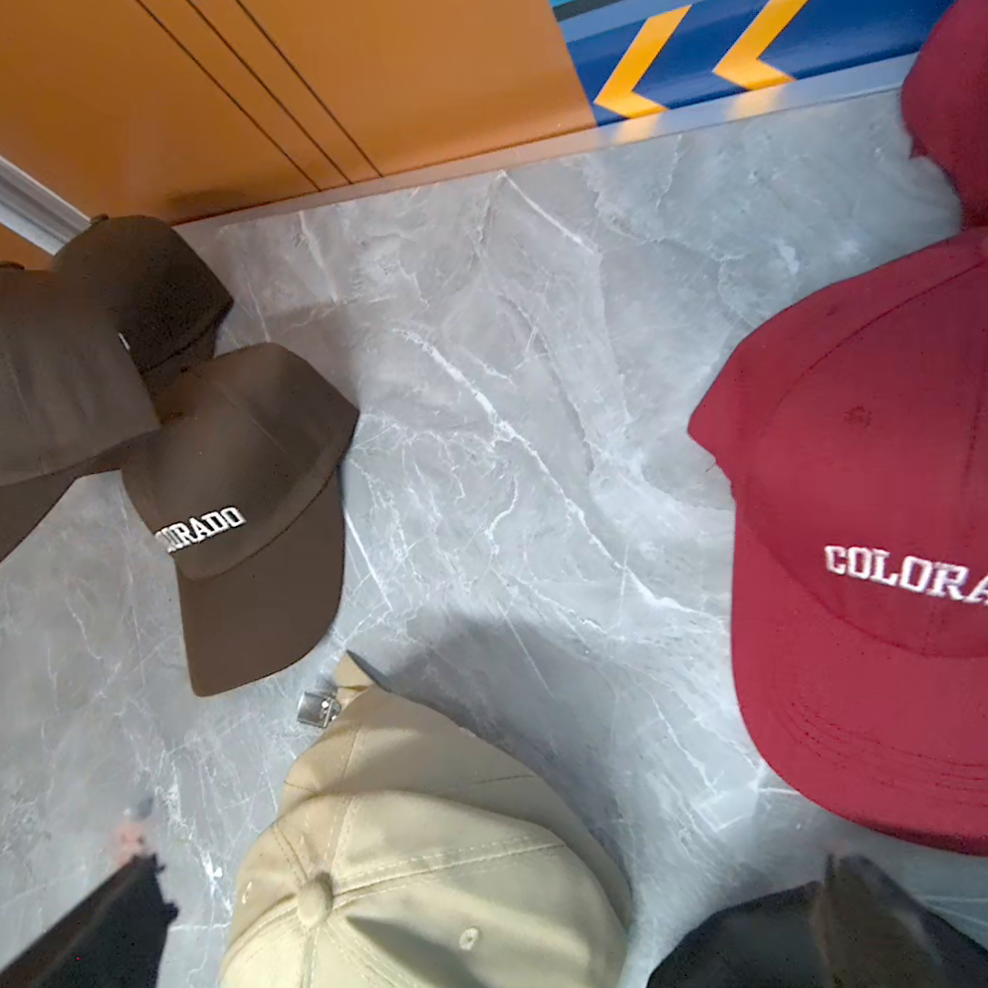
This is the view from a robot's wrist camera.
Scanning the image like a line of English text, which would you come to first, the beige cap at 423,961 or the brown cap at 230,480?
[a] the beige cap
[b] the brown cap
b
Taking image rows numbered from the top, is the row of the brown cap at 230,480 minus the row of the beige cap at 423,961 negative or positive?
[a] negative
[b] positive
a
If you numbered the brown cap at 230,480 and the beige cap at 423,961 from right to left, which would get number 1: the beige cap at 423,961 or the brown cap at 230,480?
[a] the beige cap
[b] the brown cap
a
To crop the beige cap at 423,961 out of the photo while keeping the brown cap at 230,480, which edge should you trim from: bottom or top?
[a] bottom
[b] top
a
